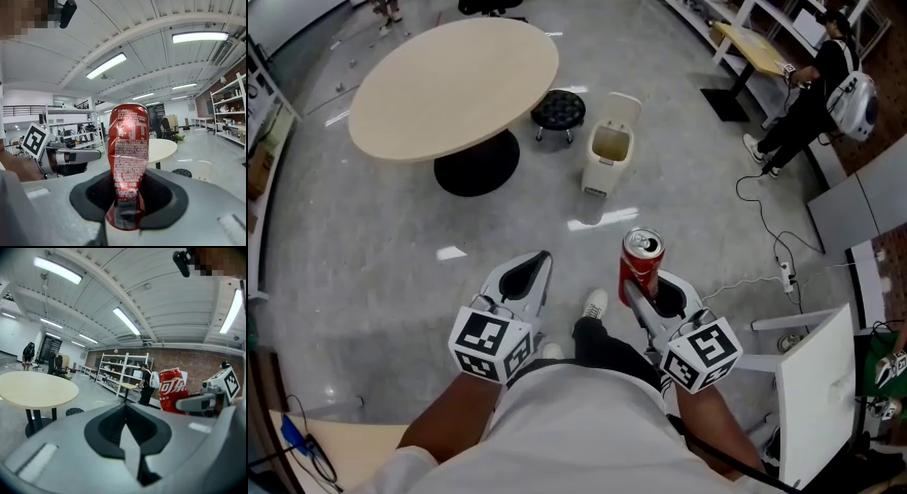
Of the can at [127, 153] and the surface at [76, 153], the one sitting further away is the surface at [76, 153].
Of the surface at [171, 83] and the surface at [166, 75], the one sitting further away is the surface at [171, 83].
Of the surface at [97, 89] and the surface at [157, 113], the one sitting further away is the surface at [157, 113].
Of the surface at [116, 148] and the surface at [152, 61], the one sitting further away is the surface at [152, 61].
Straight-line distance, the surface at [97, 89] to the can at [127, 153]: 3.95 metres.
